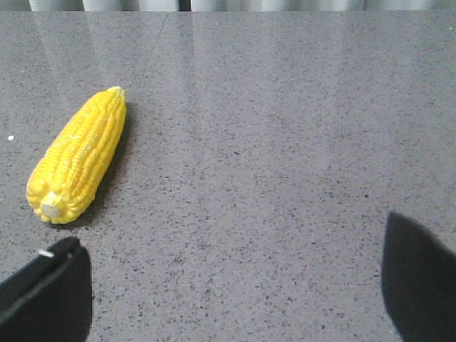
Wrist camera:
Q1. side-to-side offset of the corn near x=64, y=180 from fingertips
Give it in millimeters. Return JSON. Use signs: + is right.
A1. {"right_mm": -130}

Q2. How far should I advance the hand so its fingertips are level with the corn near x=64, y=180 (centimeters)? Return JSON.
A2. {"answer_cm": 21.7}

